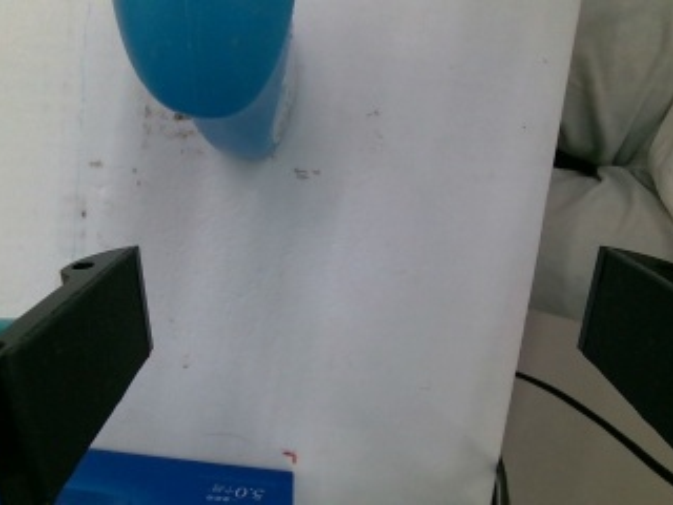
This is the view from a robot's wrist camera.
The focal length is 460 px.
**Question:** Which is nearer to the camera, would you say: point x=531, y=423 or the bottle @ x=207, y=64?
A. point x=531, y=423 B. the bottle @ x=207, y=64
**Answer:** B

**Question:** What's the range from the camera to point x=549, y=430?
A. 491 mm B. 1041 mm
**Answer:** B

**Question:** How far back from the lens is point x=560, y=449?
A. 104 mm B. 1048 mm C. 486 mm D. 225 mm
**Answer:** B

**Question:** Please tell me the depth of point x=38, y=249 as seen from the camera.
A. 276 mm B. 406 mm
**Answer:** A

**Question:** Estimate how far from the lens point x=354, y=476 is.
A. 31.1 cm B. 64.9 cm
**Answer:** A

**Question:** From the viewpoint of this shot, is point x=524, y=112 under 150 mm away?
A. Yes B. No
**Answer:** B

